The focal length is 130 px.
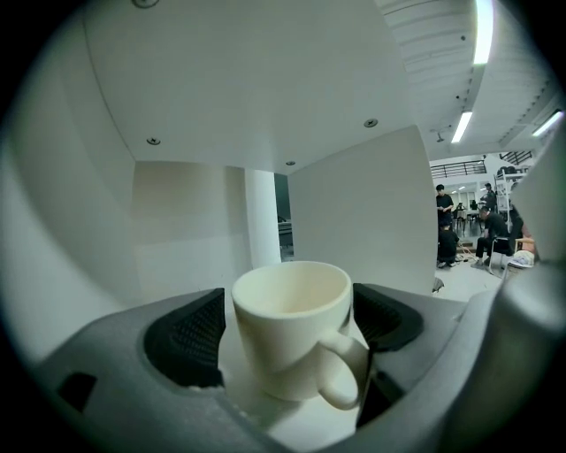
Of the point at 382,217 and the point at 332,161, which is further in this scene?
the point at 332,161

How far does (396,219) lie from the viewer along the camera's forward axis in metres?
0.128

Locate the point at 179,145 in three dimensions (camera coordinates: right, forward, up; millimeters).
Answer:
(-120, 115, 90)

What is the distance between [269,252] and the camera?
32.9cm

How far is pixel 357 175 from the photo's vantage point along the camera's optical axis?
15.9 centimetres

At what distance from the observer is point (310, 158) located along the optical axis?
7.79 inches

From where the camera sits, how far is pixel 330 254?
0.203 metres

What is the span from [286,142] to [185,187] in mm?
214

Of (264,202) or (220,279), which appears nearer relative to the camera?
(220,279)

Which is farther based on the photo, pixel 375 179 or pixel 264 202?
pixel 264 202

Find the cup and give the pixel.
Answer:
[284, 332]

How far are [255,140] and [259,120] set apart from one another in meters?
0.033

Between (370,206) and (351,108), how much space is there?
4.41 inches

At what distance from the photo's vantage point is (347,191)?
173mm

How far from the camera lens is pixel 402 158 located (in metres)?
0.113

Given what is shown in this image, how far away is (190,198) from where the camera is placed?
230mm

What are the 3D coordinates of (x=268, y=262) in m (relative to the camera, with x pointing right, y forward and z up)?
(-0.043, 0.325, -0.094)

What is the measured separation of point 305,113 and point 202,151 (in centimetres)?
13.0
